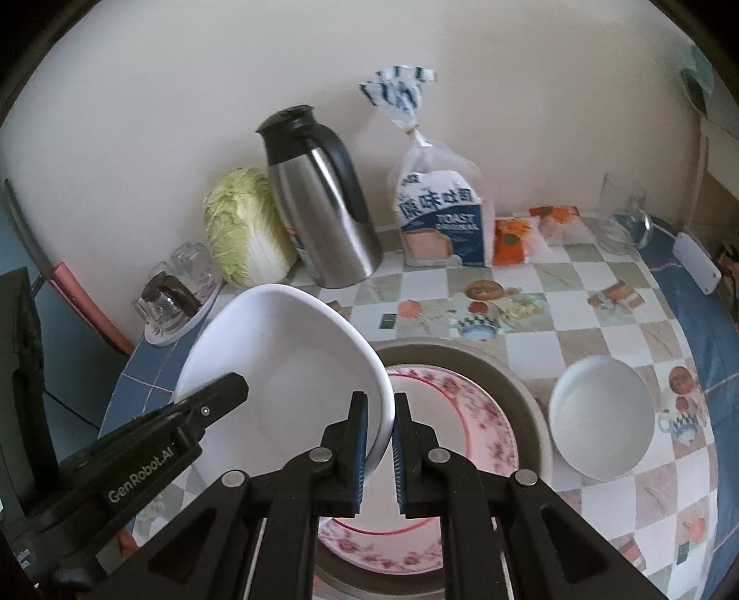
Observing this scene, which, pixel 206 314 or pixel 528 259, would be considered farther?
pixel 206 314

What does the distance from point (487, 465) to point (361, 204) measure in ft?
0.98

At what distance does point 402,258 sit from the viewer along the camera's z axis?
1.450 ft

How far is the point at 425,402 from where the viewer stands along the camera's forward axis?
9.68 inches

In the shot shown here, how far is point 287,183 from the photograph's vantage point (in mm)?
323

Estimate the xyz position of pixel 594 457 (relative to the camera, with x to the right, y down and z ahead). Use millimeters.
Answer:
(209, 125, 186)

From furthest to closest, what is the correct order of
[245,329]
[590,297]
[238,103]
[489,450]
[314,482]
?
1. [238,103]
2. [590,297]
3. [489,450]
4. [245,329]
5. [314,482]

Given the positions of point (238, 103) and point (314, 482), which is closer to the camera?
point (314, 482)

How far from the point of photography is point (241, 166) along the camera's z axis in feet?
1.45

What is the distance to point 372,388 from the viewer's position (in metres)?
0.12

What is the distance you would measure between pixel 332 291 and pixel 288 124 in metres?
0.26

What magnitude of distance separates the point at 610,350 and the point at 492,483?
0.30 m

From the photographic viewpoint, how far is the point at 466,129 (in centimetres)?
35.2

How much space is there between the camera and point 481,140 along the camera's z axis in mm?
360

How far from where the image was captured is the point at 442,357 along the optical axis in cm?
25.4

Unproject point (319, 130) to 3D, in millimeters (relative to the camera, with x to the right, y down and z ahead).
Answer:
(-61, -215, 254)

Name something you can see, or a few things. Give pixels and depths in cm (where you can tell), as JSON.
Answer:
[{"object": "grey metal basin", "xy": [522, 383]}, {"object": "pink floral plate", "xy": [466, 406], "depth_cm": 22.9}, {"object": "smaller white bowl", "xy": [601, 416], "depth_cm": 19.6}, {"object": "glass jug", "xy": [623, 221]}]

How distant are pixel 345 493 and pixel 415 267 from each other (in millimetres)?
385
